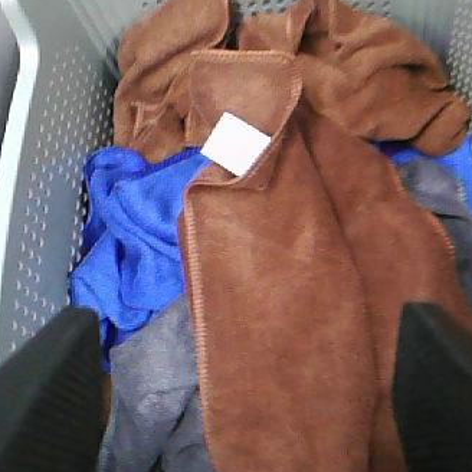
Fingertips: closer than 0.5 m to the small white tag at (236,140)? Yes.
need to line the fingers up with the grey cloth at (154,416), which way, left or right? Left.
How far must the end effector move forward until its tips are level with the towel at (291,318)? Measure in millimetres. 212 mm.
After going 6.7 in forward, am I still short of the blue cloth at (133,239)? Yes.
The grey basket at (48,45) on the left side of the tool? Yes.
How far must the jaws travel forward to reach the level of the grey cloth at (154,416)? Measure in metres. 0.204 m.
